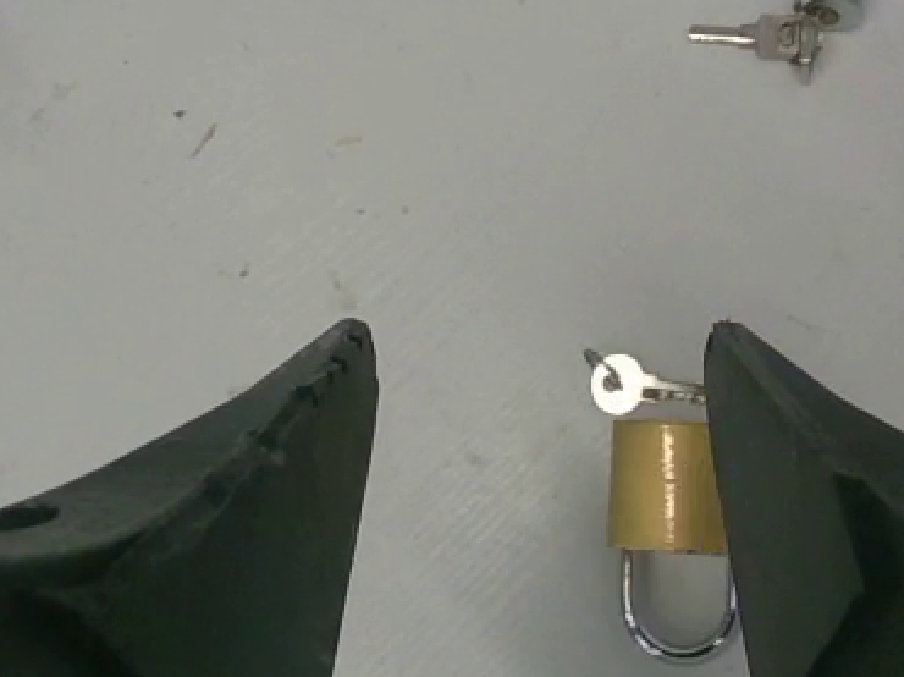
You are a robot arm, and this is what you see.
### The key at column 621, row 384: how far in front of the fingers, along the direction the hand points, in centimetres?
8.1 centimetres.

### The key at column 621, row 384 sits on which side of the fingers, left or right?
Right.

